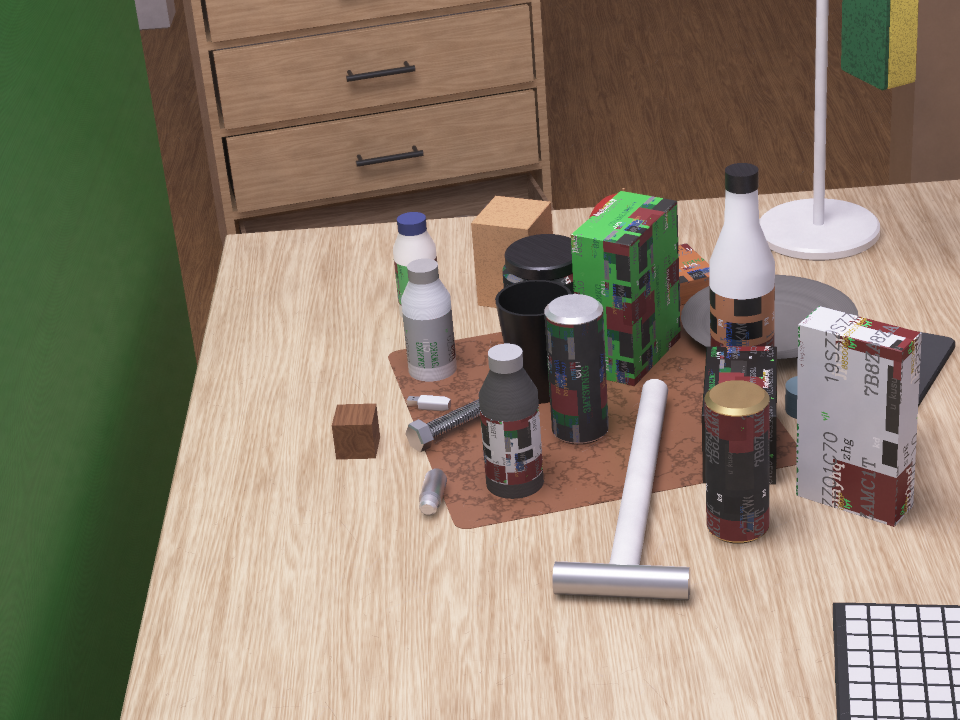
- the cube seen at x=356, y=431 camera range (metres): 1.74
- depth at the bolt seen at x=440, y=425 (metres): 1.76
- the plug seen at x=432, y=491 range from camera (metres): 1.66
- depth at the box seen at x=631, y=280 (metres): 1.77
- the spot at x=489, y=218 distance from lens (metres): 1.95
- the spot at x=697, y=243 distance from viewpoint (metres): 2.08
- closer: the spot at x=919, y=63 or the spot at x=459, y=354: spot at x=459, y=354
